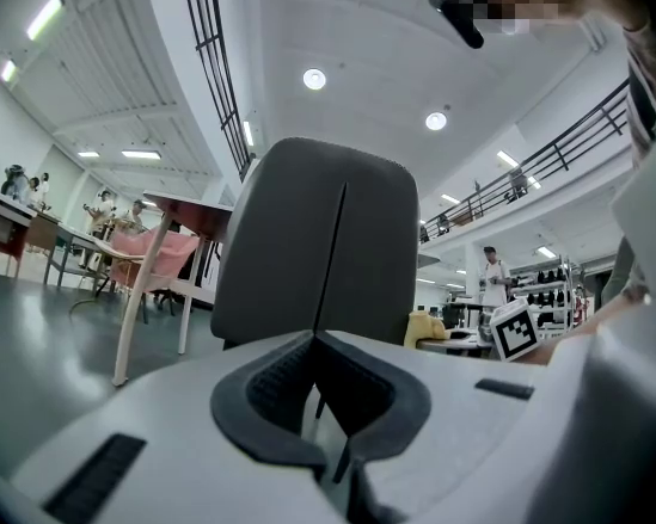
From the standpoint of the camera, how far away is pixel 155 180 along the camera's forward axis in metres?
3.469

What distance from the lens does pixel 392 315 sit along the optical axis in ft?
1.072

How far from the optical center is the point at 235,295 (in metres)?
0.280

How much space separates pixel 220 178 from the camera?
9.539 feet

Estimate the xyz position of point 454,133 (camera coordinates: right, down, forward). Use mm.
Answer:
(3841, -3703, 3996)

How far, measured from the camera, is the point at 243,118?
338.5 centimetres

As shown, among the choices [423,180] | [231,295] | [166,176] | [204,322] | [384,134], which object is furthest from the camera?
[423,180]

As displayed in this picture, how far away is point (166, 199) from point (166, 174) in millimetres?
4623

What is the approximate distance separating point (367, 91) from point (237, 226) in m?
5.798

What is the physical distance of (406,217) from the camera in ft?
1.081

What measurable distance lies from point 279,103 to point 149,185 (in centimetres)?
488.0

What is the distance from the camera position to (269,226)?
0.943ft

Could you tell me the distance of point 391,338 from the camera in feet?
1.072

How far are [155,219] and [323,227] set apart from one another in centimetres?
760.9

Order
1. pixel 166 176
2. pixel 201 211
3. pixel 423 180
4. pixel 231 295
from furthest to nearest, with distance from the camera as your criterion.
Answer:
1. pixel 423 180
2. pixel 166 176
3. pixel 201 211
4. pixel 231 295

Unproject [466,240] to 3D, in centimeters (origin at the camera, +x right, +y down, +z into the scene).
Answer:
(349.9, -47.8, 396.1)

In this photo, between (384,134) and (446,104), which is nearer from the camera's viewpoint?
(446,104)

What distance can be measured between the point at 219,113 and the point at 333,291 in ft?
12.304

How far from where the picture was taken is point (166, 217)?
0.557 meters

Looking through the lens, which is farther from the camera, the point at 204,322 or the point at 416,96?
the point at 416,96

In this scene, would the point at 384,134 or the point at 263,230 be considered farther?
the point at 384,134

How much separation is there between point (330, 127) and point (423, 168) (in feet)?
12.326

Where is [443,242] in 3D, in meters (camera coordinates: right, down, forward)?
(3.370, -0.504, 4.782)
